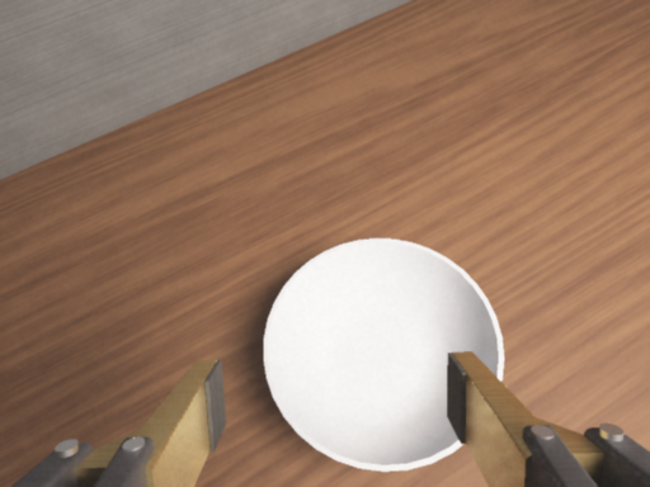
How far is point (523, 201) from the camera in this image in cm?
40.5

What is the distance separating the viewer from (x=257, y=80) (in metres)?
0.551

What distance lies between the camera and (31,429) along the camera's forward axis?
1.118 ft

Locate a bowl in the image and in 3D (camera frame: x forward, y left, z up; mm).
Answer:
[376, 351], at (339, -42, -88)

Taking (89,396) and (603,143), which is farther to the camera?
(603,143)

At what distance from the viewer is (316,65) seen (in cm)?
55.5

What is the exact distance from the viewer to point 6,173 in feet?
1.960

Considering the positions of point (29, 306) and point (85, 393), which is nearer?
point (85, 393)

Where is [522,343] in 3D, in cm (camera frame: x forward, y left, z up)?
(33.4, -15.7, -7.9)

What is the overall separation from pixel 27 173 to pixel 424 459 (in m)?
0.534

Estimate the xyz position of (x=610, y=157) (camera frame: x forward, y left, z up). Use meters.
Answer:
(0.421, -0.286, 0.086)

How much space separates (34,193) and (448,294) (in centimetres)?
47.0

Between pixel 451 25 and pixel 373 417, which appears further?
pixel 451 25

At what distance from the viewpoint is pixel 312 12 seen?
0.651m

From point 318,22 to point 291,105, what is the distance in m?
0.239

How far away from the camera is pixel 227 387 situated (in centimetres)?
34.1

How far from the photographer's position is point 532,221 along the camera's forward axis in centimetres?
39.2

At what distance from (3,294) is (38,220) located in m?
0.090
